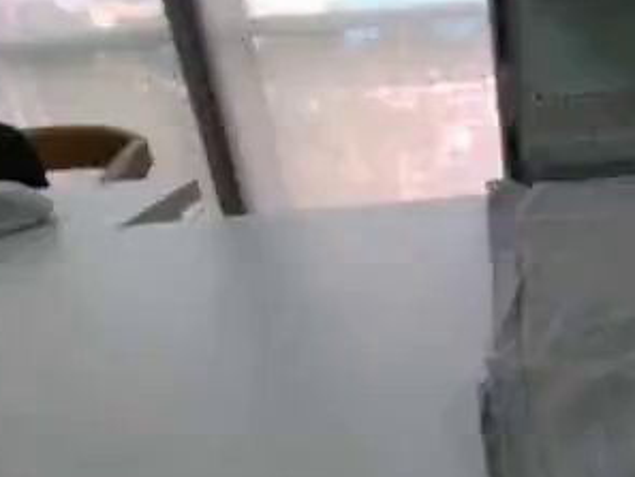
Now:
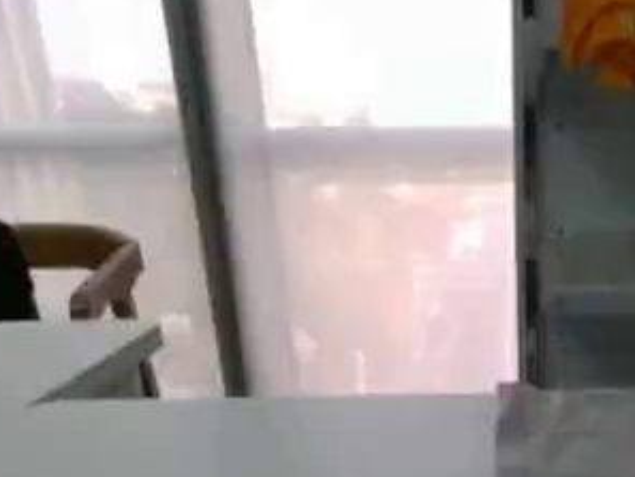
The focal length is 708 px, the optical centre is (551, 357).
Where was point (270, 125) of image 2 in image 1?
[251, 14]
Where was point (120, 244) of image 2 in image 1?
[128, 141]
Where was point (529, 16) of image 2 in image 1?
out of view
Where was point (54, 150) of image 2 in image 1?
[44, 53]
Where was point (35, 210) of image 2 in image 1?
[35, 115]
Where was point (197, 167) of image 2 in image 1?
[186, 61]
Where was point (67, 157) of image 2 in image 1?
[57, 59]
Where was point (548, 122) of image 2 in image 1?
out of view
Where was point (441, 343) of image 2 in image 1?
hidden
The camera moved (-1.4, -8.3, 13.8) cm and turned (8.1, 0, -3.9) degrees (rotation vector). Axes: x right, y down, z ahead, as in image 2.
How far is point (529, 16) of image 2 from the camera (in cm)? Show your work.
Match in image 1: out of view, so can't triangulate
Depth by eye ≈ 81.4 cm
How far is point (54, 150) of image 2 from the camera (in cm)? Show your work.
Match in image 1: (44, 53)
Lens distortion: too large to triangulate
Depth by eye ≈ 155.4 cm
